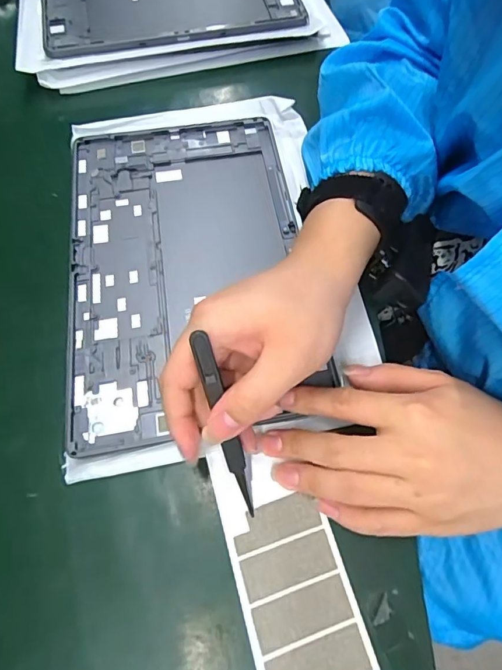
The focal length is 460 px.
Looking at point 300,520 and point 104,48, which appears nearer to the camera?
point 300,520

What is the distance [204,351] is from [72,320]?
12.8cm

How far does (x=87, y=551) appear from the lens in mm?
278

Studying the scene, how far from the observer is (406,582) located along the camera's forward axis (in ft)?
0.87

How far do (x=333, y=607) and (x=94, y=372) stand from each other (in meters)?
0.19

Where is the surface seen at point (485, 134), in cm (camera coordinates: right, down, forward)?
(12.8, -11.0, 23.1)

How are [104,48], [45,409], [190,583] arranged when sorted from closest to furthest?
[190,583], [45,409], [104,48]

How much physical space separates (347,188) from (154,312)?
15.5 cm

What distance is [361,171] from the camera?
0.930 ft

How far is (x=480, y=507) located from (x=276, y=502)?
10.8cm

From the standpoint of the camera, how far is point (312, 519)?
0.28m

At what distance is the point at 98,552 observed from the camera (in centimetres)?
27.8

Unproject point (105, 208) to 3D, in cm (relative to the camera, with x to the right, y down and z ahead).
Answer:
(-11.4, -10.3, 35.4)

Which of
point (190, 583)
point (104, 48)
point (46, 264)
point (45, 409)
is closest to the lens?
point (190, 583)

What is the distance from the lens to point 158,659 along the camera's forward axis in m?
0.26

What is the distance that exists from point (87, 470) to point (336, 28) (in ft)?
1.47

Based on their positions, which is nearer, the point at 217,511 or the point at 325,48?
the point at 217,511

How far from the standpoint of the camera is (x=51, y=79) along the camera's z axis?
0.40 metres

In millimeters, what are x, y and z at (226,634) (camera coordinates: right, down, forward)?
(-12, 148, 261)

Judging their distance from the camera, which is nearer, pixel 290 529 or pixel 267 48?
pixel 290 529

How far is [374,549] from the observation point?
10.65 inches

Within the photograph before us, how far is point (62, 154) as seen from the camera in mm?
378

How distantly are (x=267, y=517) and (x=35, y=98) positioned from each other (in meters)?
0.41
